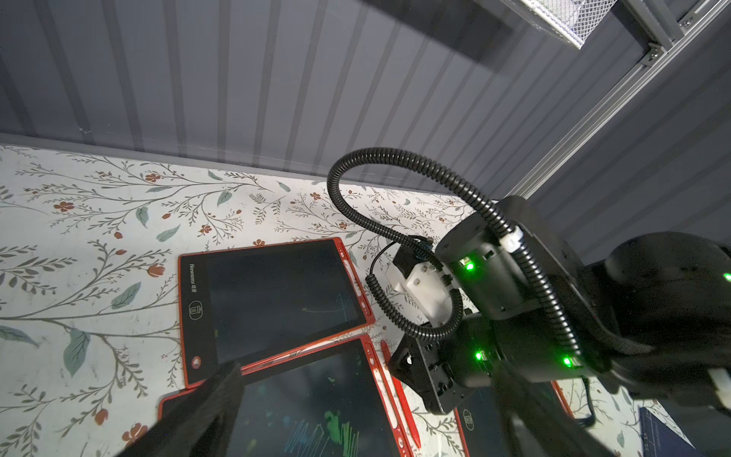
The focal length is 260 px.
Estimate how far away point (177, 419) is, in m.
0.07
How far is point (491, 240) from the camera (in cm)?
16.2
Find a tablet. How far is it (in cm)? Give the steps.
Pixel: (272, 299)
Opposite edges: (181, 322), (353, 268)
Span in pixels = √((353 − 181)² + (322 − 268)²) = 180 px
Actual span ≈ 22.3 cm
Depth = focal length × actual span ÷ span in pixels = 260 × 22.3 ÷ 180 = 32.2 cm
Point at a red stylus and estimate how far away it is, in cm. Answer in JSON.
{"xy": [384, 346], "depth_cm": 34.3}
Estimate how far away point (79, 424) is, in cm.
20.1
